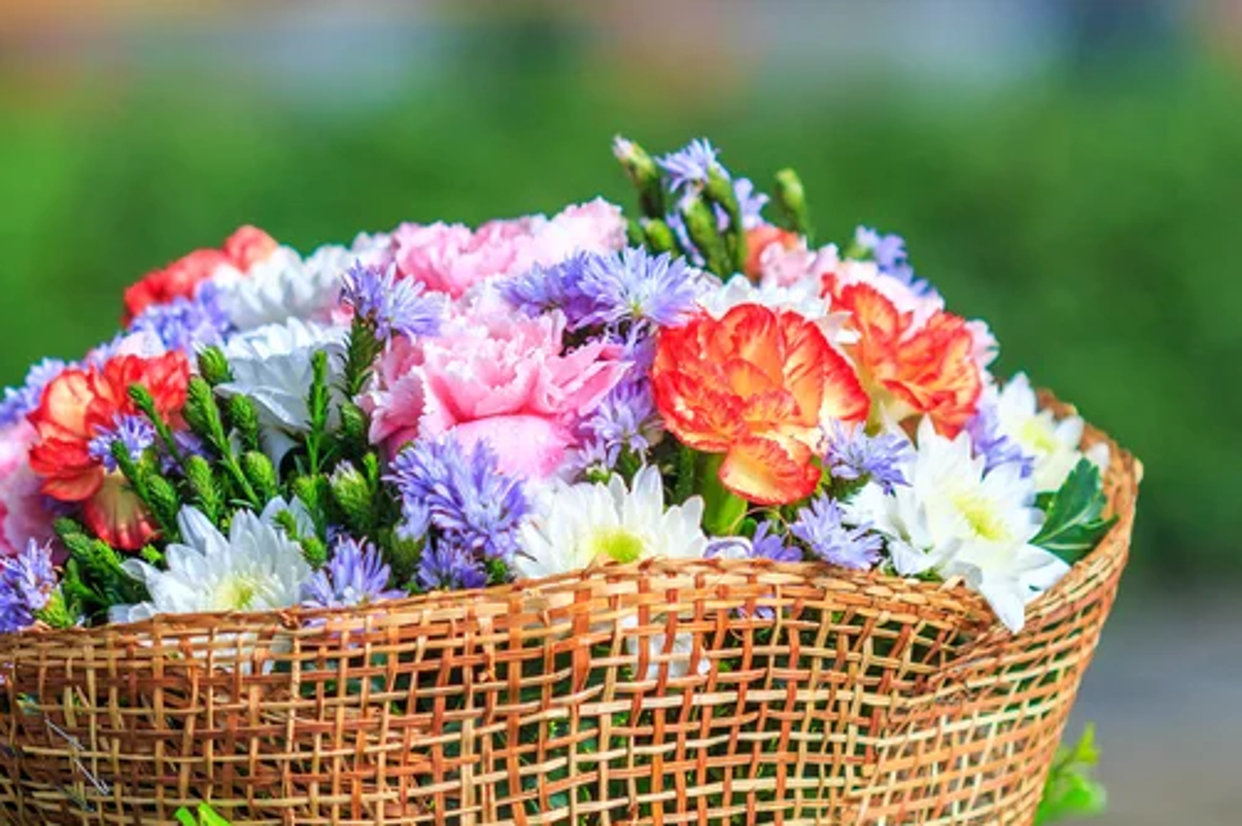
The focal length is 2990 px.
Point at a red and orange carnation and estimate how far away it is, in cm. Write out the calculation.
Position in the image: (755, 396)
Edge pixels: (661, 330), (817, 446)
Size in pixels = sqrt((817 - 661)^2 + (446 - 330)^2) = 194 px
Actual size ≈ 4.7 cm
Depth = focal length * actual size / size in pixels = 2990 * 4.7 / 194 = 72.4 cm
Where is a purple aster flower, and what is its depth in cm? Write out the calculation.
Position in the image: (458, 495)
Edge pixels: (397, 456), (518, 532)
Size in pixels = sqrt((518 - 397)^2 + (532 - 456)^2) = 143 px
Actual size ≈ 3.4 cm
Depth = focal length * actual size / size in pixels = 2990 * 3.4 / 143 = 71.1 cm
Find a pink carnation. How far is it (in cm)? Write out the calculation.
Position in the image: (493, 387)
Edge pixels: (367, 396), (627, 372)
Size in pixels = sqrt((627 - 367)^2 + (396 - 372)^2) = 261 px
Actual size ≈ 6.4 cm
Depth = focal length * actual size / size in pixels = 2990 * 6.4 / 261 = 73.3 cm
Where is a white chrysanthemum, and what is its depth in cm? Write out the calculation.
Position in the image: (963, 525)
Edge pixels: (869, 483), (1052, 584)
Size in pixels = sqrt((1052 - 869)^2 + (584 - 483)^2) = 209 px
Actual size ≈ 5.1 cm
Depth = focal length * actual size / size in pixels = 2990 * 5.1 / 209 = 73.0 cm
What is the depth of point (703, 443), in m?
0.72
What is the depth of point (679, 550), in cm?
71.8
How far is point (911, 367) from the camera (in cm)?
76.3
